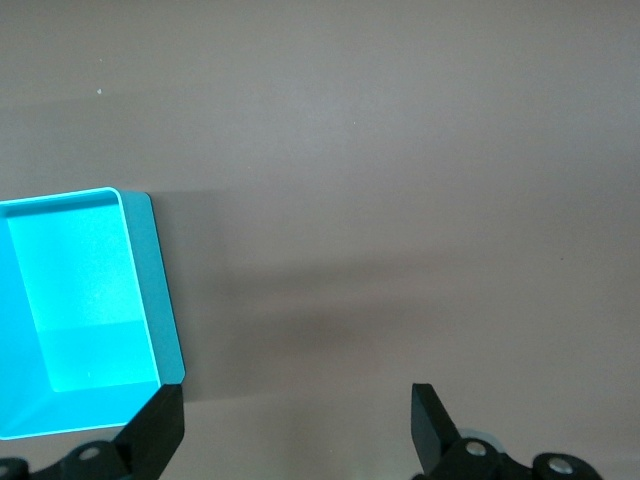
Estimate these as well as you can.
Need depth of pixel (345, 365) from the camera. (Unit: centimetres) 62.3cm
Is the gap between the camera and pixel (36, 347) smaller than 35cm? No
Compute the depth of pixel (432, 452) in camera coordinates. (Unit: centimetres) 12.2cm
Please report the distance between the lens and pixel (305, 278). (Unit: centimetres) 59.6cm
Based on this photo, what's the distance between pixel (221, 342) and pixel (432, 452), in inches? 21.2in
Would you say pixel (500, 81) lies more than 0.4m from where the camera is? Yes
